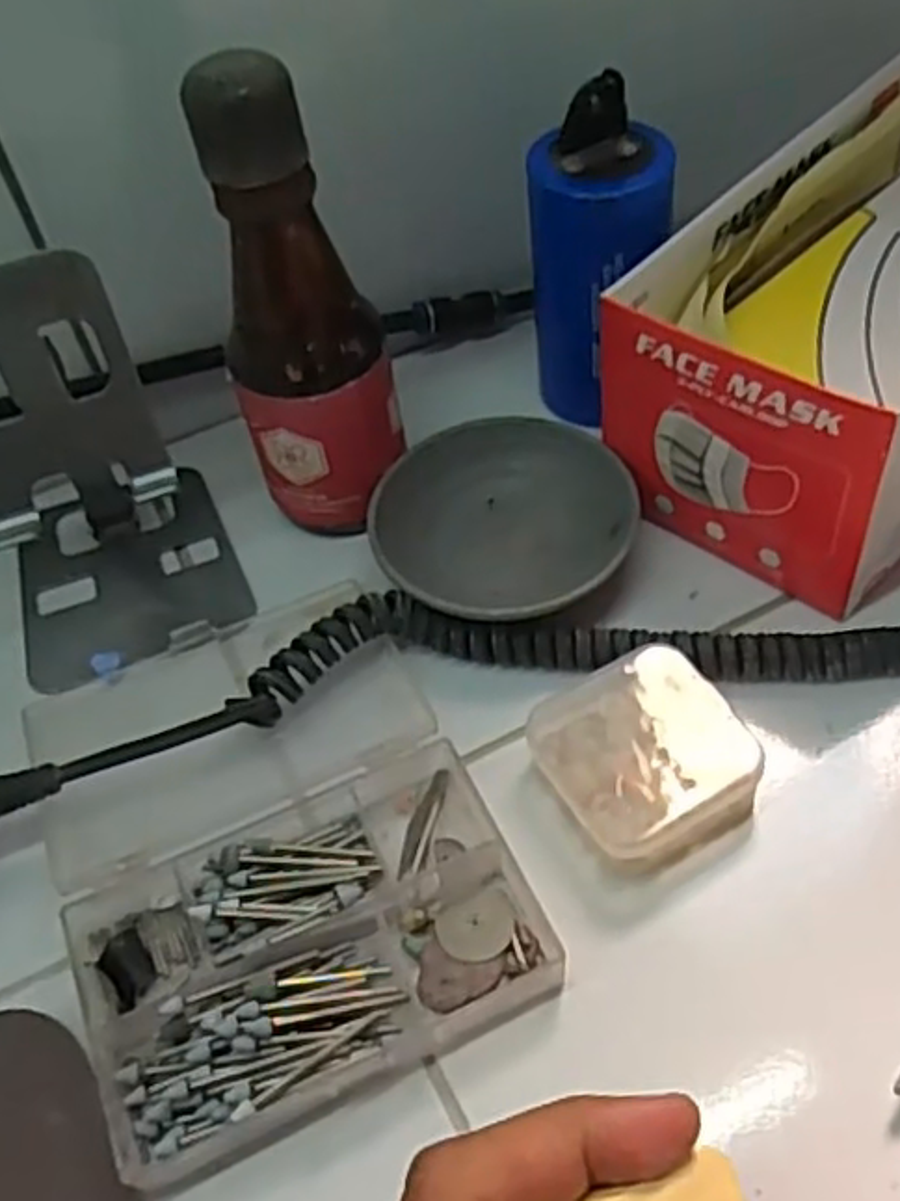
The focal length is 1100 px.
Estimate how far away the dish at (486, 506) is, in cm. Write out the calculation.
Opposite edges: (367, 517), (639, 517)
Physical size ≈ 9.3 cm
Size in the image = 639 − 367 = 272 px
Distance from the camera = focal length × physical size ÷ size in the image = 1100 × 9.3 ÷ 272 = 37.6 cm
